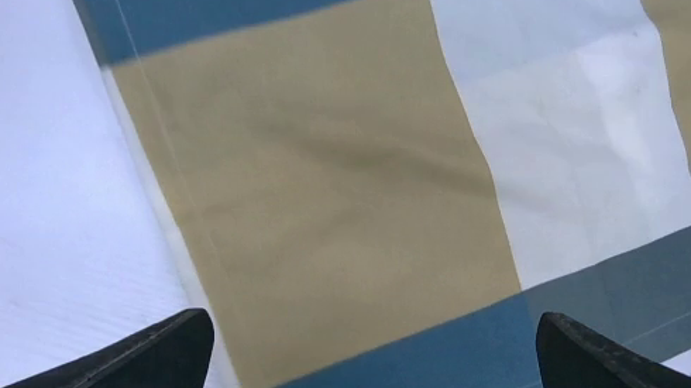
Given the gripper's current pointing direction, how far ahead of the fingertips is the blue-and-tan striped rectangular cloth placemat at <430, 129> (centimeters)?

Around 18.2 centimeters forward.

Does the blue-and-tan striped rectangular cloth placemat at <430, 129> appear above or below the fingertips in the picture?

In the picture, the blue-and-tan striped rectangular cloth placemat at <430, 129> is above the fingertips.

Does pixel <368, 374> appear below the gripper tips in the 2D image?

Yes.

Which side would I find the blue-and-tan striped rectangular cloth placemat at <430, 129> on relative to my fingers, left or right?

The blue-and-tan striped rectangular cloth placemat at <430, 129>? right.

